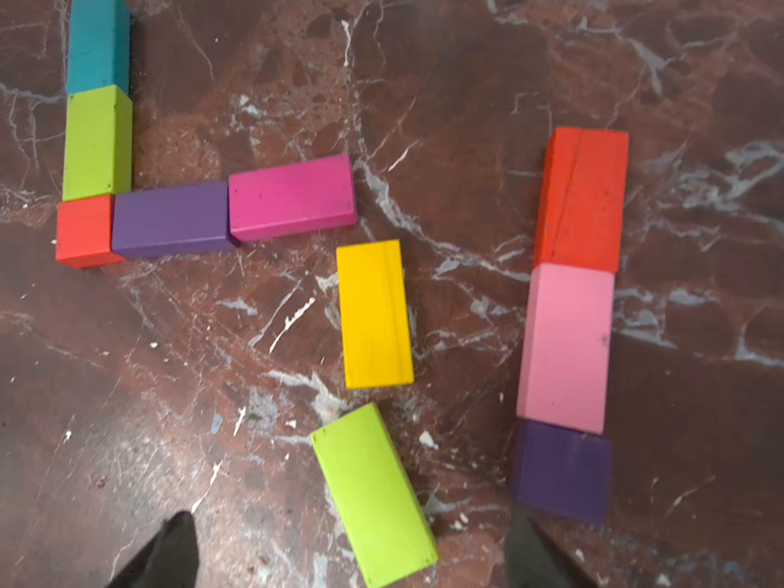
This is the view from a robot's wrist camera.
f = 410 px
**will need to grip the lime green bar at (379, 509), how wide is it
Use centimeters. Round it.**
3

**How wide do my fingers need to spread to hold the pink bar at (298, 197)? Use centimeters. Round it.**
3

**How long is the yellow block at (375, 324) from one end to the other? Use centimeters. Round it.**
6

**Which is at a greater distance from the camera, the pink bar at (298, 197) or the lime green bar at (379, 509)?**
pink bar

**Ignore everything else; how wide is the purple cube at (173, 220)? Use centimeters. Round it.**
3

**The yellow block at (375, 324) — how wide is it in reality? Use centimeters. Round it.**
3

